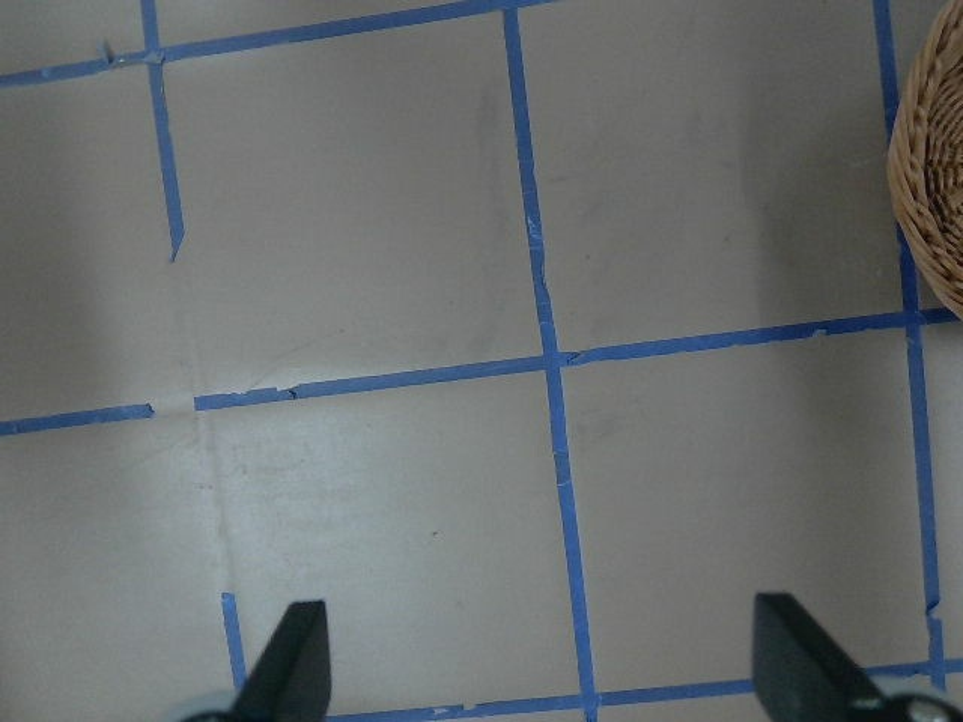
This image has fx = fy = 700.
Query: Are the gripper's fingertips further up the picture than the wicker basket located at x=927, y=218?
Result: No
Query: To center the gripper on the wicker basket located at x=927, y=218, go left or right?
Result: Right
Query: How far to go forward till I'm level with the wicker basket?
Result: 23.9 centimeters
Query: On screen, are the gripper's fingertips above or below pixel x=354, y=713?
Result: Above
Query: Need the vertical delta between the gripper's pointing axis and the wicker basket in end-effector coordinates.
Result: Up 11.1 centimeters
